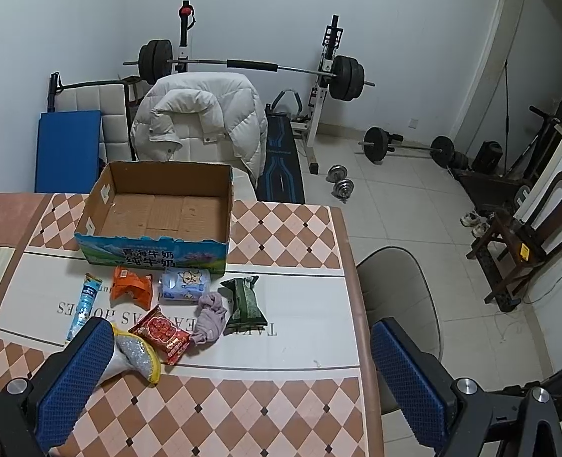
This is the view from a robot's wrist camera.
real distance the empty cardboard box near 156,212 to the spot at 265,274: 31 cm
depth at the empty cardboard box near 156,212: 72 cm
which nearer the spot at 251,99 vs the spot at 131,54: The spot at 251,99
